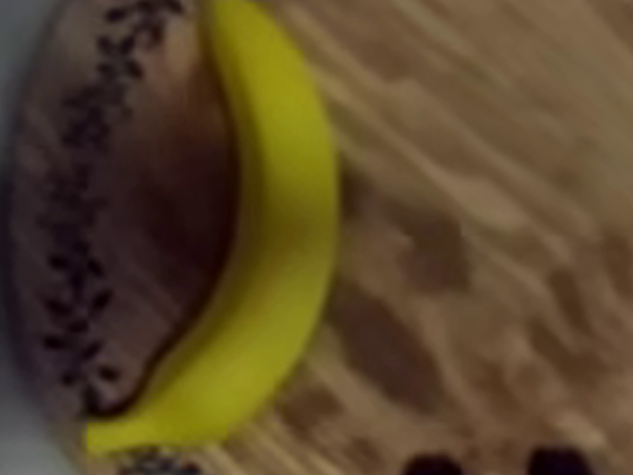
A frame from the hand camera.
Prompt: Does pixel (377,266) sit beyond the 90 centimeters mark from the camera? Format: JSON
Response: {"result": false}

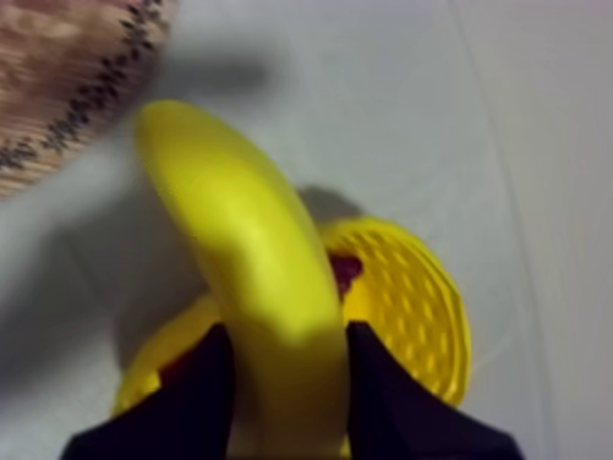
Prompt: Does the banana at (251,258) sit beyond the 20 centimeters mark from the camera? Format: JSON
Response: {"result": false}

